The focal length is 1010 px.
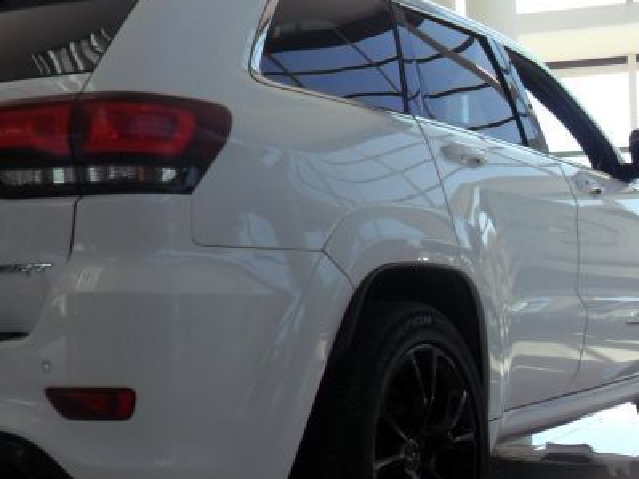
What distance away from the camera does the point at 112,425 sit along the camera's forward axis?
1.71m

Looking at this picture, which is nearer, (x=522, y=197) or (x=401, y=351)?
(x=401, y=351)

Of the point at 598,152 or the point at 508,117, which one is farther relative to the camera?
the point at 598,152

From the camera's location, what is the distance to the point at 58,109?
1776mm

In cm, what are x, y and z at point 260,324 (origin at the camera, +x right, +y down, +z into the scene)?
(-11, 15, 183)

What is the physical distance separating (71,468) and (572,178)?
2046mm

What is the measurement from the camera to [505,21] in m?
9.61

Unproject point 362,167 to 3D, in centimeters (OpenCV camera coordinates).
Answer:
(9, -15, 215)

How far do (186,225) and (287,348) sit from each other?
31 centimetres

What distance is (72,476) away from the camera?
1.71 meters

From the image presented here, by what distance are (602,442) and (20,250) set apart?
11.7 feet

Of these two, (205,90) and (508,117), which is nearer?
(205,90)

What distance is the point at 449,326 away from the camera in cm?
238

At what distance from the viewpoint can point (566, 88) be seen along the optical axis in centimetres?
365

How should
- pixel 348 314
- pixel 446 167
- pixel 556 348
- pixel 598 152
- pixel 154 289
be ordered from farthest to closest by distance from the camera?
pixel 598 152
pixel 556 348
pixel 446 167
pixel 348 314
pixel 154 289

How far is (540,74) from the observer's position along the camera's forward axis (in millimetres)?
3496

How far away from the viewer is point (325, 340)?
196 cm

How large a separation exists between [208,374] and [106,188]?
14.7 inches

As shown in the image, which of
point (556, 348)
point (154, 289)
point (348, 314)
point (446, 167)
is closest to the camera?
point (154, 289)

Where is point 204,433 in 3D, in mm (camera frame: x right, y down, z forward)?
(-203, 342, 1758)

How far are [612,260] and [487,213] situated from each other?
933 millimetres

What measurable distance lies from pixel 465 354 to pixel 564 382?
743 millimetres

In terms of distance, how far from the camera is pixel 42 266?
175 cm
